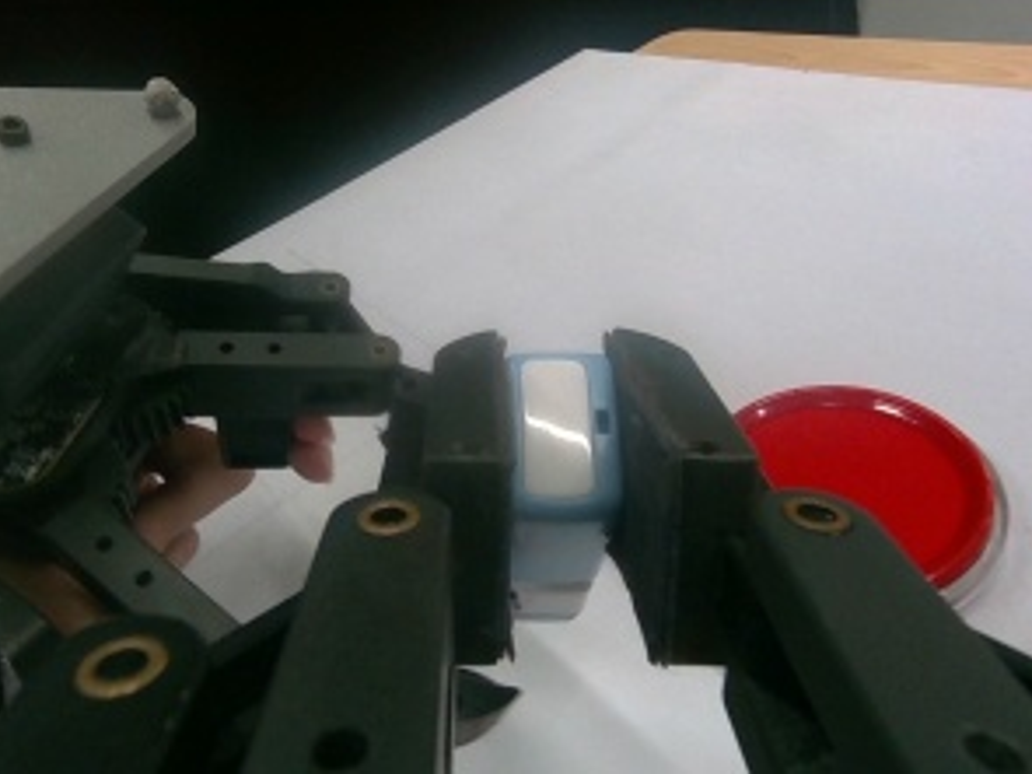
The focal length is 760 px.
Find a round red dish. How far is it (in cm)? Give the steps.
Position in the image: (851, 443)
Endpoints: (773, 396), (996, 540)
Size in pixels = √((996 - 773)² + (540 - 396)²) = 265 px
True size ≈ 7.0 cm
Depth = focal length · true size / size in pixels = 760 · 7.0 / 265 = 20.1 cm
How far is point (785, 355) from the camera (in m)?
0.273
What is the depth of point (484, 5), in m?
0.878
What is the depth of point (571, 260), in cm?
36.5
